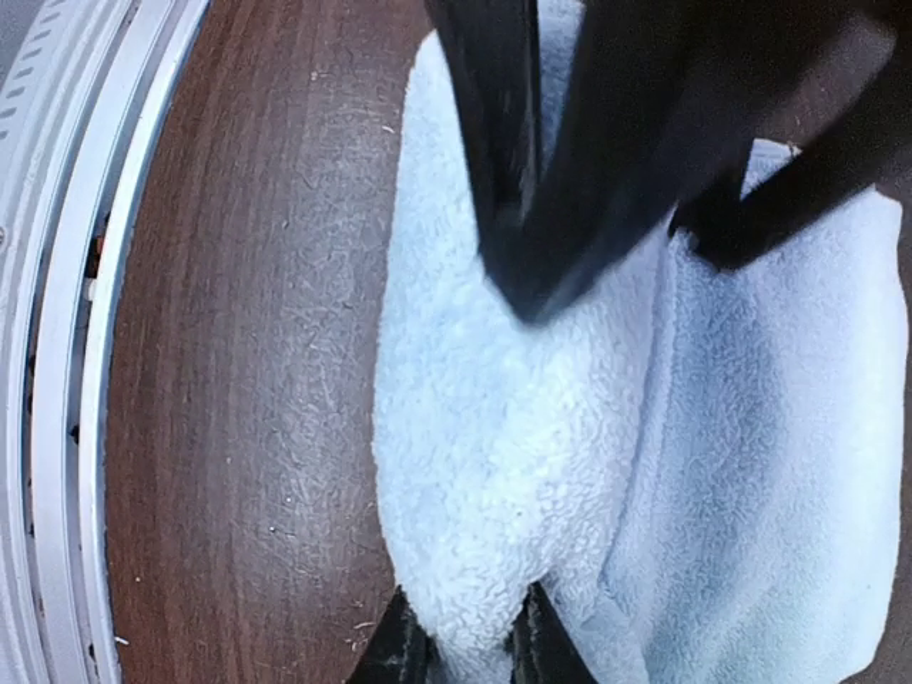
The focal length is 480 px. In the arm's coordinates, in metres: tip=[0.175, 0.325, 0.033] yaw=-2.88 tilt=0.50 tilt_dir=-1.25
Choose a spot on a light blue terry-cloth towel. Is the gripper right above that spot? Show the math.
Light blue terry-cloth towel: at (679, 455)
Where the gripper would land: (471, 597)
Gap right in the image ~ 0.050 m
Gap up in the image ~ 0.026 m
Image right, in the arm's axes = (cos(yaw), sin(yaw)) = (cos(-2.88), sin(-2.88)) = (-0.966, -0.259)
Image up, in the arm's axes = (-sin(yaw), cos(yaw)) = (0.259, -0.966)
Move = gap right * image right + gap up * image up = 0.050 * (-0.966, -0.259) + 0.026 * (0.259, -0.966) = (-0.042, -0.038) m
Target = tip + move = (0.175, 0.325) + (-0.042, -0.038) = (0.133, 0.287) m
Length of the move = sqrt((-0.042)**2 + (-0.038)**2) = 0.057 m
Lined up (within 0.02 m)? 0.057 >= 0.02, so no
